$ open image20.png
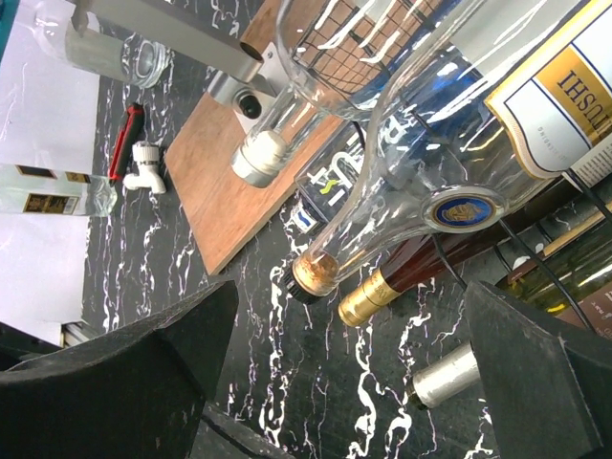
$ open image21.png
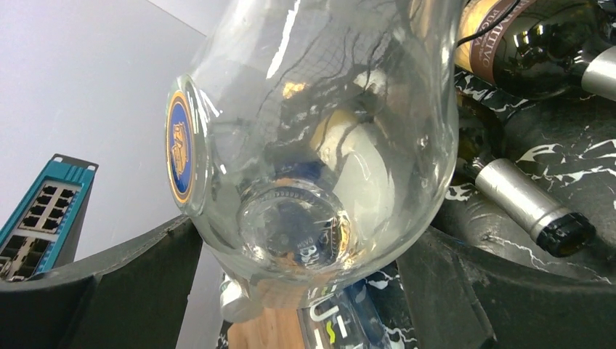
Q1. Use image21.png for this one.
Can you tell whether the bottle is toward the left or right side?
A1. right

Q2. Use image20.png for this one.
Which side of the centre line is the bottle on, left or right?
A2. left

